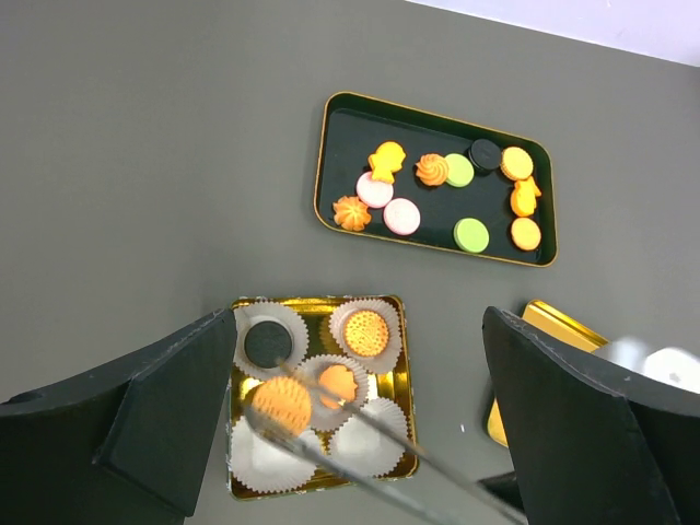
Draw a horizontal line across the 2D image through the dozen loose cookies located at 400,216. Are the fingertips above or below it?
below

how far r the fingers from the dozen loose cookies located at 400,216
14.3 in

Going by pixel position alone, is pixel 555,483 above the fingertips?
no

